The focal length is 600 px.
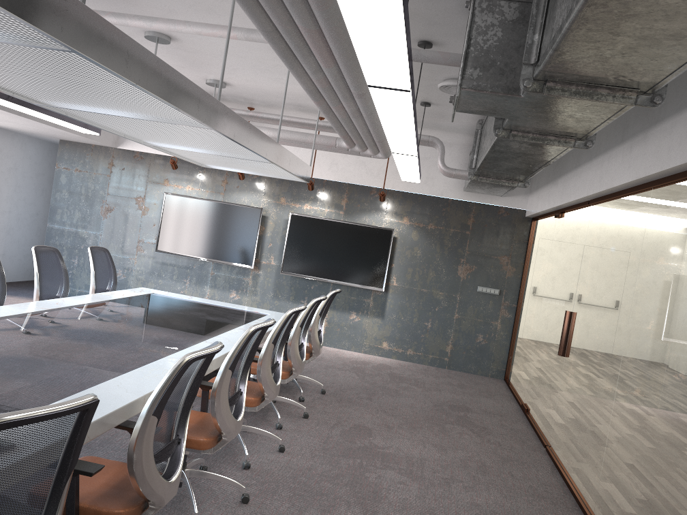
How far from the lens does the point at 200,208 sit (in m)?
9.44

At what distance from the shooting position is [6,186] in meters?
10.1

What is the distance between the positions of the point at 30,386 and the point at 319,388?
4.07 m

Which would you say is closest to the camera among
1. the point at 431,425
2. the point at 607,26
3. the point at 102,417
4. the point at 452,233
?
the point at 607,26

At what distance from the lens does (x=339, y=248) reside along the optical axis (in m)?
9.15

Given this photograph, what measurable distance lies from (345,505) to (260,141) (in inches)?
116

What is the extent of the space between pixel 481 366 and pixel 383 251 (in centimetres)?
225

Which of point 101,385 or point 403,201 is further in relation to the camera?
point 403,201

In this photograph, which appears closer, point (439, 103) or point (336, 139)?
point (439, 103)

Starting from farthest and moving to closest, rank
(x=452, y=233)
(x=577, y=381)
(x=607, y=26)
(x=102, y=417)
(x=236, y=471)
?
(x=452, y=233) > (x=577, y=381) > (x=236, y=471) > (x=102, y=417) > (x=607, y=26)

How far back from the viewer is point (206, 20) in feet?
16.9

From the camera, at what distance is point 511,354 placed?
29.0ft

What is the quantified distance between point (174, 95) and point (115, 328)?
2.07 metres

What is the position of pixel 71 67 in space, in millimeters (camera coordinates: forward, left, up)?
(2918, 1308, 914)

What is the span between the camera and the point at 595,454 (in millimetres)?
4451

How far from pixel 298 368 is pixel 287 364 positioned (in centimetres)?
27

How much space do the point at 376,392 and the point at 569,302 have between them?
2.39 metres

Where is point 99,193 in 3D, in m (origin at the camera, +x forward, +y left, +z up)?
(9.80, 3.94, 1.04)

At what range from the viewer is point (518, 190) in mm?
8902

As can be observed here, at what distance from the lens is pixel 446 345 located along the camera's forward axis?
9.08 meters

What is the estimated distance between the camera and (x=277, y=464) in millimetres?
4418

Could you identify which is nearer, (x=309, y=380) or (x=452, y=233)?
(x=309, y=380)

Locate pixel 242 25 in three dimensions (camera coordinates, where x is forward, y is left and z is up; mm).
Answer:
(5135, 858, 1969)
